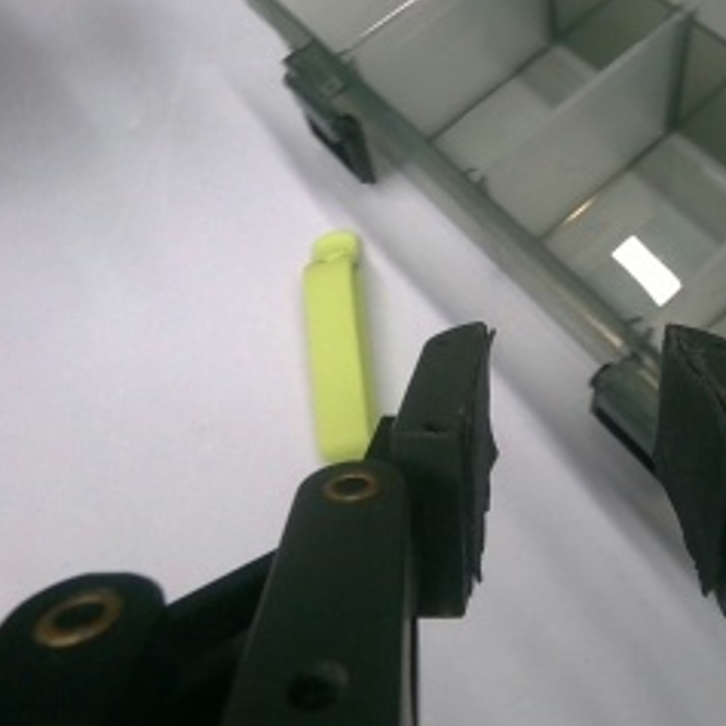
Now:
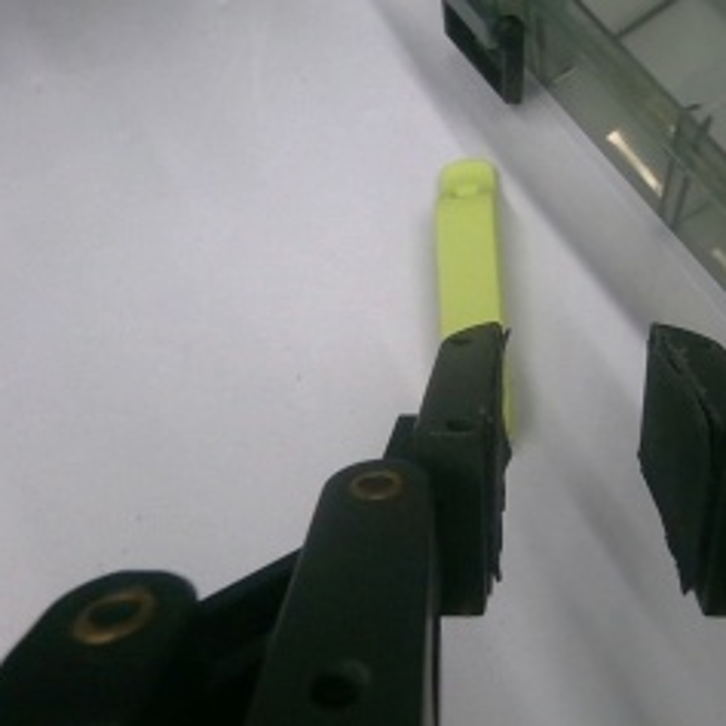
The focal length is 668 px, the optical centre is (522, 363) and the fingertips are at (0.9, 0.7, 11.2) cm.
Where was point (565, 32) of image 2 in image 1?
[388, 125]
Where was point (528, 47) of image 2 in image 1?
[370, 138]
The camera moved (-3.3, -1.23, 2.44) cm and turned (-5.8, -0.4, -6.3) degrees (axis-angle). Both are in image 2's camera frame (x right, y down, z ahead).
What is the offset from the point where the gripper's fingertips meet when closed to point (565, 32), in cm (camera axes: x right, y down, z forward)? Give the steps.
Match in image 1: (388, 125)
Lens distortion: small
Corrected for the turn = (388, 125) rotated by (5.8, 0.4, 6.3) degrees = (419, 32)
Parallax in x = 419 − 565 = -146 px
Pixels from centre = 419 − 522 = -103 px
Depth = (focal length × move right − pixels from centre × move ahead) ÷ parallax = (668 × (-3.3) − (-103) × 2.44) ÷ (-146) = (-2204.4 − (-251.32)) ÷ (-146) = -1953.08 ÷ (-146) = 13.4 cm
Right of the camera = (x − centre x) × depth ÷ focal length = (565 − 522) × 13.4 ÷ 668 = 0.9 cm
Down from the camera = (y − centre y) × depth ÷ focal length = (32 − 363) × 13.4 ÷ 668 = -6.6 cm
From the fingertips = (right, down, depth) − fingertips = (0.9, -6.6, 13.4) − (0.9, 0.7, 11.2) = (0.0, -7.3, 2.2) cm
Between the fingers? no
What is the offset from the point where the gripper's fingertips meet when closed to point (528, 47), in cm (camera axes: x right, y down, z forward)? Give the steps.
Match in image 1: (370, 138)
Lens distortion: small
Corrected for the turn = (370, 138) rotated by (5.8, 0.4, 6.3) degrees = (399, 44)
Parallax in x = 399 − 528 = -129 px
Pixels from centre = 399 − 522 = -123 px
Depth = (focal length × move right − pixels from centre × move ahead) ÷ parallax = (668 × (-3.3) − (-123) × 2.44) ÷ (-129) = (-2204.4 − (-300.12)) ÷ (-129) = -1904.28 ÷ (-129) = 14.8 cm
Right of the camera = (x − centre x) × depth ÷ focal length = (528 − 522) × 14.8 ÷ 668 = 0.1 cm
Down from the camera = (y − centre y) × depth ÷ focal length = (47 − 363) × 14.8 ÷ 668 = -7.0 cm
From the fingertips = (right, down, depth) − fingertips = (0.1, -7.0, 14.8) − (0.9, 0.7, 11.2) = (-0.8, -7.7, 3.6) cm
Between the fingers? no
